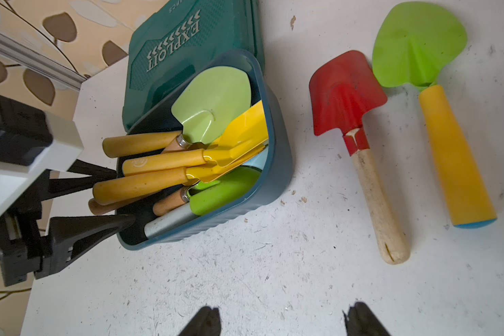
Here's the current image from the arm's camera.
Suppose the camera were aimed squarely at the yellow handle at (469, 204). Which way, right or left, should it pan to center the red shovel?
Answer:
left
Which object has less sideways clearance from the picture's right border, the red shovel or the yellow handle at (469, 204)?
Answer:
the yellow handle
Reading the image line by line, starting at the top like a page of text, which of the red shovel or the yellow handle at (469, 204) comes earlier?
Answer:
the red shovel
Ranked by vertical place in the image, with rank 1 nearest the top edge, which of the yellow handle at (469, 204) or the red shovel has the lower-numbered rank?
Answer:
the red shovel
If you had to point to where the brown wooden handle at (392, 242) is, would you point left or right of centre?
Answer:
right
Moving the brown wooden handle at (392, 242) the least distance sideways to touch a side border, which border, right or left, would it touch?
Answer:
right
